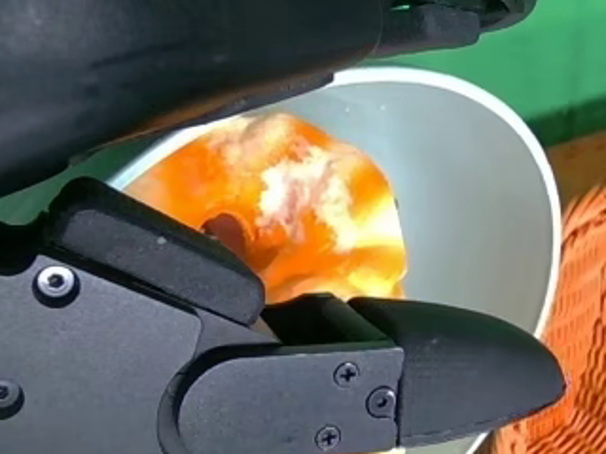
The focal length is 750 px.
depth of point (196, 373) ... 11.1 cm
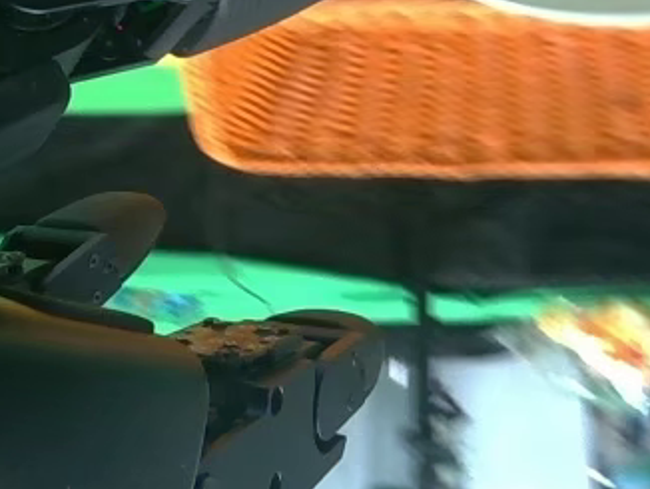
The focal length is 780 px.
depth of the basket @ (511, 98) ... 43.4 cm
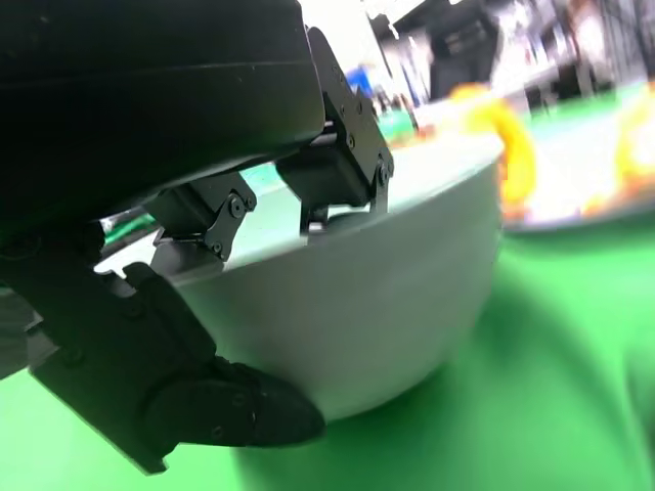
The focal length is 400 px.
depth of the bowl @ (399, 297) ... 11.1 cm
